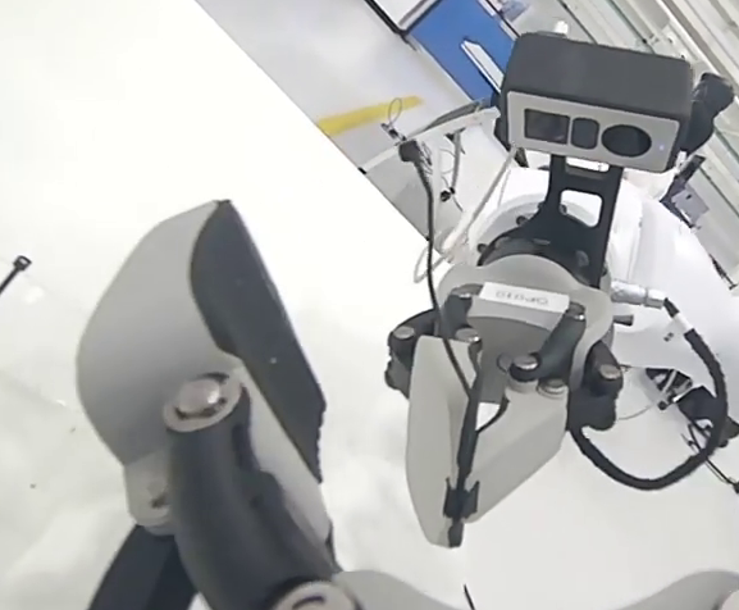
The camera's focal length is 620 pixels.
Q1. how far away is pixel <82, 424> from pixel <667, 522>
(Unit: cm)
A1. 270.7 centimeters

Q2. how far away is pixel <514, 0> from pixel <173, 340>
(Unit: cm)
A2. 512.9 centimeters

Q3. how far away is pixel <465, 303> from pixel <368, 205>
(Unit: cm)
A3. 49.6 centimeters

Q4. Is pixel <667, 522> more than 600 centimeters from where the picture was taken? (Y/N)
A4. N

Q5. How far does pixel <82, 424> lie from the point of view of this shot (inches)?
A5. 11.9 inches

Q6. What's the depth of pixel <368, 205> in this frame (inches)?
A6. 27.9 inches

